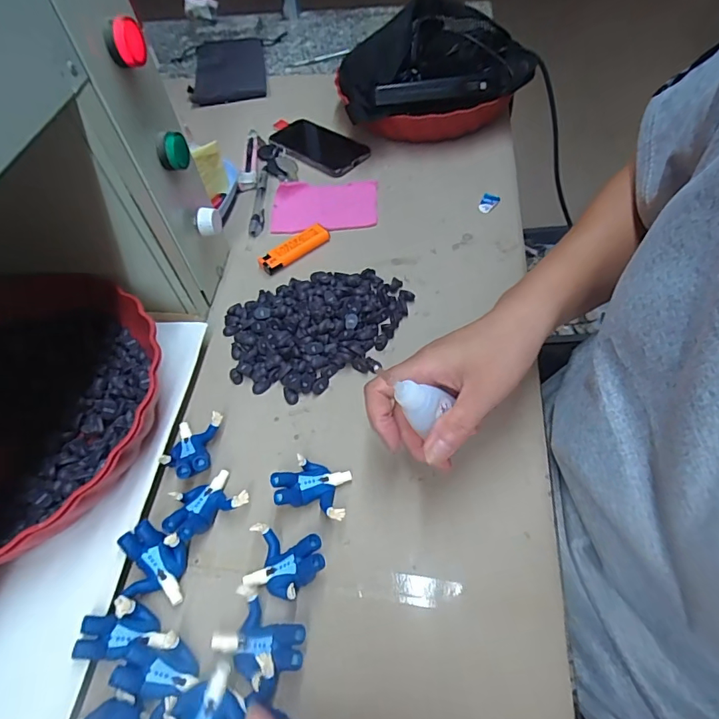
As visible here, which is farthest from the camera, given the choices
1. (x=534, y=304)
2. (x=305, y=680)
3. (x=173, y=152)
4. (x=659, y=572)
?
(x=173, y=152)

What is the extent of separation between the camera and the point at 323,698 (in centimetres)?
27.1

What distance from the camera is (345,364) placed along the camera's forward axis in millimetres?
404

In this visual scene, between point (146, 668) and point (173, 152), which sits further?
point (173, 152)

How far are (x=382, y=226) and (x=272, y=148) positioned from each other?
0.725ft

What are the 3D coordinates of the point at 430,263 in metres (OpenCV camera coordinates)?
(0.073, -0.099, 0.475)

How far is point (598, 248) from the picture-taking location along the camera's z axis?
34.3 cm

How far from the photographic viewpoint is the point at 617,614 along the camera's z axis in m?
0.303

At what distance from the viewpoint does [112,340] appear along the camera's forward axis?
400 mm

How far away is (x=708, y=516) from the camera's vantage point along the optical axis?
0.714ft

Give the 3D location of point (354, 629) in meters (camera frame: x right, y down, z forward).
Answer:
(-0.003, 0.171, 0.293)

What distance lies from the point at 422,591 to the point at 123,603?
0.629ft

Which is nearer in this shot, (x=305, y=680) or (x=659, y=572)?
(x=659, y=572)

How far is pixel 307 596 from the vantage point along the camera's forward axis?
0.303m

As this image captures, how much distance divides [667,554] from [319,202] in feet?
1.534

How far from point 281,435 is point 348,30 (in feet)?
2.856

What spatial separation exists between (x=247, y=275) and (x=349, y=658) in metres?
0.362

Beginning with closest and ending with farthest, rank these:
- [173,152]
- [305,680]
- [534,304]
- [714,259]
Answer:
[714,259] → [305,680] → [534,304] → [173,152]

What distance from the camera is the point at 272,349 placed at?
407mm

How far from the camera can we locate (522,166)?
2.102 ft

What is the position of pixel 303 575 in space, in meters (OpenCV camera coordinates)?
(-0.037, 0.140, 0.300)

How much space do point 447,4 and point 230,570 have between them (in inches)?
31.04

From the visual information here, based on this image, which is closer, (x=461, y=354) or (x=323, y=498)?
(x=461, y=354)
